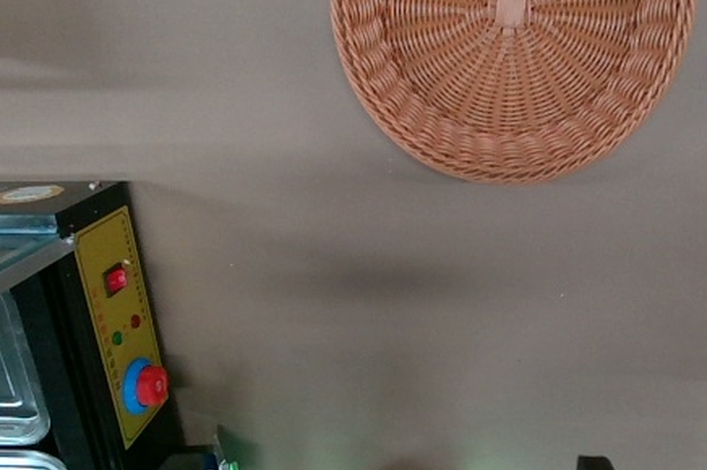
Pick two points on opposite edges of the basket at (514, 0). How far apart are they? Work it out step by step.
Actual span: about 29.0 cm
Edge pixels: (334, 25), (691, 25)
Span in pixels = 691 - 334 = 357 px
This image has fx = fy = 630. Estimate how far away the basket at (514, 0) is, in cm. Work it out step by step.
Depth = focal length * actual span / span in pixels = 630 * 29.0 / 357 = 51.2 cm
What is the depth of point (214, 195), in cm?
63.9
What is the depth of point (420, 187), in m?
0.62
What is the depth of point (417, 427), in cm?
73.2
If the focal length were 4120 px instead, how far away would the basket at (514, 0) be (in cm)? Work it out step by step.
Depth = focal length * actual span / span in pixels = 4120 * 29.0 / 357 = 334.7 cm
